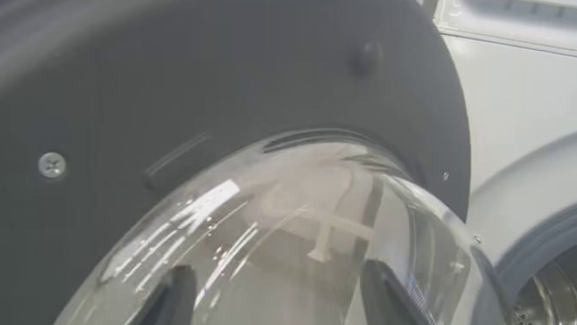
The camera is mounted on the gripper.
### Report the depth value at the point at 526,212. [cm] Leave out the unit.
38.0

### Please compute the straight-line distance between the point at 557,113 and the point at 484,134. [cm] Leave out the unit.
5.7

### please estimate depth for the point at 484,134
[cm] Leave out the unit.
38.4

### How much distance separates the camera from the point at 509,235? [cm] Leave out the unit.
38.8

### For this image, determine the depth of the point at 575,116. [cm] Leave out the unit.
35.1

